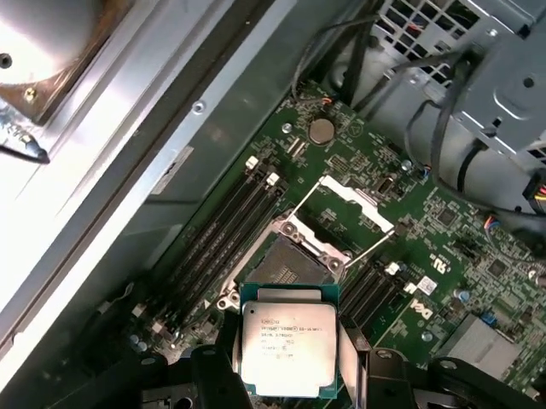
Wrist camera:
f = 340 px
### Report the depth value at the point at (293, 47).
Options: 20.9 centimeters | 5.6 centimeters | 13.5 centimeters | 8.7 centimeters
20.9 centimeters

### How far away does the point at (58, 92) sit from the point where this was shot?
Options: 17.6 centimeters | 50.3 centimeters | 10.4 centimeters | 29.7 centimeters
29.7 centimeters

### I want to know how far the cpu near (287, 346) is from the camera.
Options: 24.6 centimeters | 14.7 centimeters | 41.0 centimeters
14.7 centimeters

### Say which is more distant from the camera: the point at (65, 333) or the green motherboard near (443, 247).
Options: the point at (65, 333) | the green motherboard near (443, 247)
the green motherboard near (443, 247)

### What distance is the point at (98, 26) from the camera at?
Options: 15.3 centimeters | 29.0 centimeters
29.0 centimeters

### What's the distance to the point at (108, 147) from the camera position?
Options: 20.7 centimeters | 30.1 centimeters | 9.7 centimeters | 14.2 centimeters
30.1 centimeters

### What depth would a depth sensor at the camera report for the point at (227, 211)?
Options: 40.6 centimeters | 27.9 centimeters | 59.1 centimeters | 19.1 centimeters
27.9 centimeters

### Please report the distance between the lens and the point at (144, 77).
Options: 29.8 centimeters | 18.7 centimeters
29.8 centimeters

